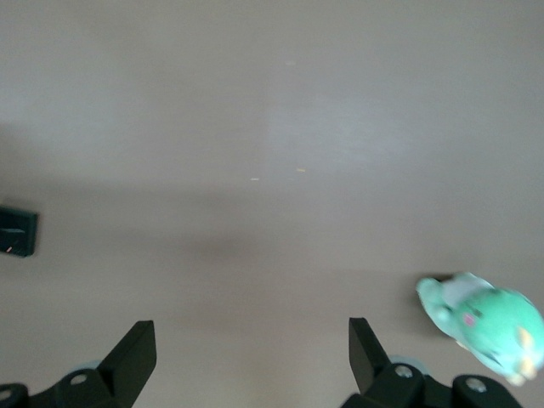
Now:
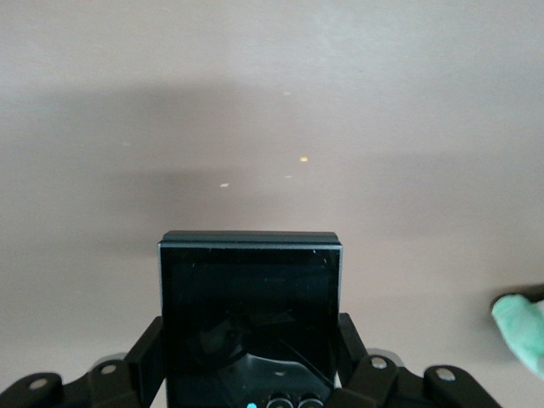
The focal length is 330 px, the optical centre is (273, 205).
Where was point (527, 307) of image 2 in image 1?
[436, 283]
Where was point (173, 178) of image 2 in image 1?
[229, 171]
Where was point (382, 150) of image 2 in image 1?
[346, 170]
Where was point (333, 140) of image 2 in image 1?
[319, 161]
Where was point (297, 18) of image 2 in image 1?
[305, 98]
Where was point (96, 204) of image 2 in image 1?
[183, 180]
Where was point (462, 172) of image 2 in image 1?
[393, 190]
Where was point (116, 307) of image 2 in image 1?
[177, 248]
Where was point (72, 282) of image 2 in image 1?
[155, 227]
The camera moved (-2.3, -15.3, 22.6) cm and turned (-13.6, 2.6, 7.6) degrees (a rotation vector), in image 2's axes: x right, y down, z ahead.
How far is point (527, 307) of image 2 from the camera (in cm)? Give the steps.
Match in image 1: (436, 283)
Lens distortion: small
Without the rotation = (436, 283) rotated by (13.6, -2.6, -7.6) degrees = (418, 182)
Disparity in y = 182 - 307 = -125 px
Pixels from centre = 182 - 205 = -23 px
Depth = (focal length · move down - pixels from centre · move ahead) / disparity = (330 · (-15.3) - (-23) · 22.6) / (-125) = (-5049 - (-519.8)) / (-125) = -4529.2 / (-125) = 36.2 cm
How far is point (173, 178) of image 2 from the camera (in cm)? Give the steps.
Match in image 1: (229, 171)
Lens distortion: small
Without the rotation = (229, 171) rotated by (13.6, -2.6, -7.6) degrees = (201, 96)
Disparity in y = 96 - 178 = -82 px
Pixels from centre = 96 - 205 = -109 px
Depth = (focal length · move down - pixels from centre · move ahead) / disparity = (330 · (-15.3) - (-109) · 22.6) / (-82) = (-5049 - (-2463.4)) / (-82) = -2585.6 / (-82) = 31.5 cm
